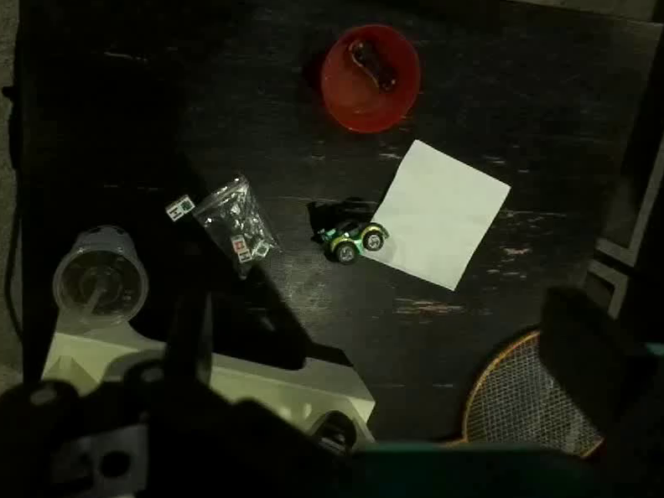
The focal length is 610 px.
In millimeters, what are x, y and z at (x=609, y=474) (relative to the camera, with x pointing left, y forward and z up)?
(-35, 85, -29)

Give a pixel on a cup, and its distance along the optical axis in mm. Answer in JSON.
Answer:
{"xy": [99, 282], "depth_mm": 662}

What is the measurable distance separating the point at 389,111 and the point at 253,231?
22.5cm

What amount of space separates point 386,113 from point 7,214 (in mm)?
812

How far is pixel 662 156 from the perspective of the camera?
1184mm

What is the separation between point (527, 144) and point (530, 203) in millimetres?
84

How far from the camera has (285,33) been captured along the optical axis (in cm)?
71.2

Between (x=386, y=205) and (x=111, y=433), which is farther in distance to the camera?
(x=386, y=205)

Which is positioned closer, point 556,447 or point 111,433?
point 111,433

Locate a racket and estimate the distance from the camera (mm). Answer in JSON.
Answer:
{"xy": [517, 394], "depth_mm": 975}

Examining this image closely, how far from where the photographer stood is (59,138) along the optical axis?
67.9cm

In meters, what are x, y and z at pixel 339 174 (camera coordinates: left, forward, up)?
(-0.009, 0.794, 0.096)

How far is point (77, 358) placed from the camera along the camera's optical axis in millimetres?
637

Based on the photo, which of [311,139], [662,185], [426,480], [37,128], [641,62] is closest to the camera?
[426,480]

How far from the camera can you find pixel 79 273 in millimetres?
658

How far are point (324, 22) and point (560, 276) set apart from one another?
0.508 meters

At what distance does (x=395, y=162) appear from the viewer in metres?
0.809

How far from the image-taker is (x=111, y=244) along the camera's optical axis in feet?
2.150

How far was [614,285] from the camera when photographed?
1222 millimetres
